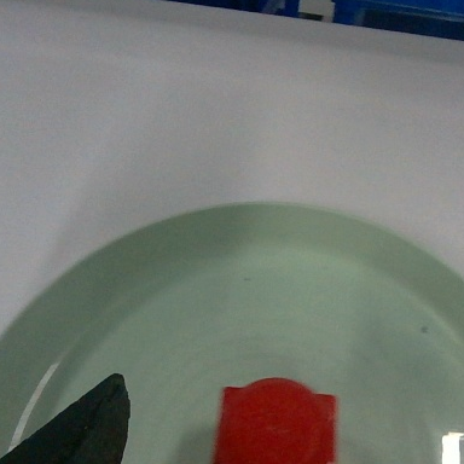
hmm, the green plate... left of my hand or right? Left
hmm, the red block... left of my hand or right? Left
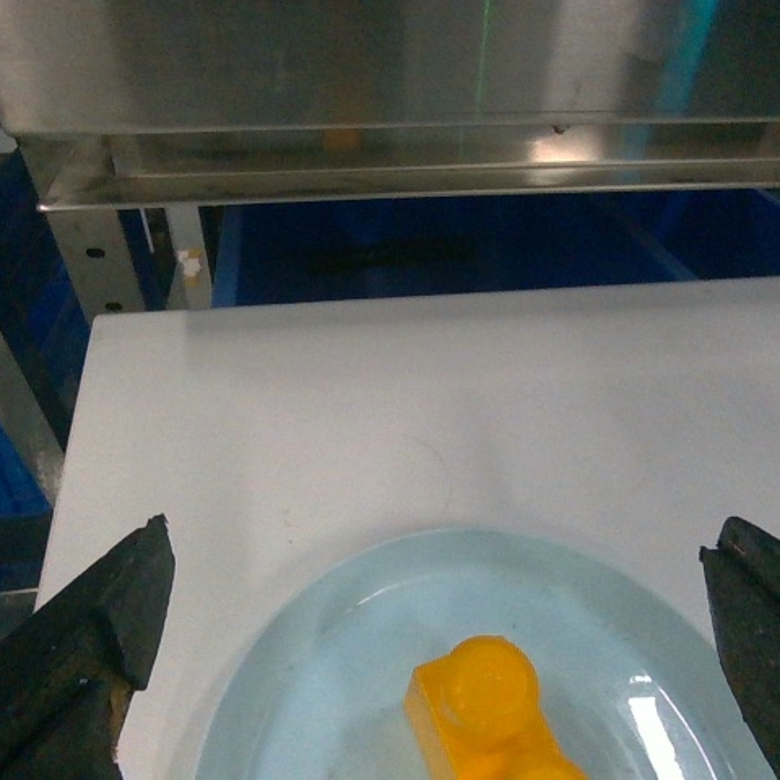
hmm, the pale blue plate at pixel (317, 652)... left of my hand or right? Left
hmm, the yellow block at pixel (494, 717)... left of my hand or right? Right
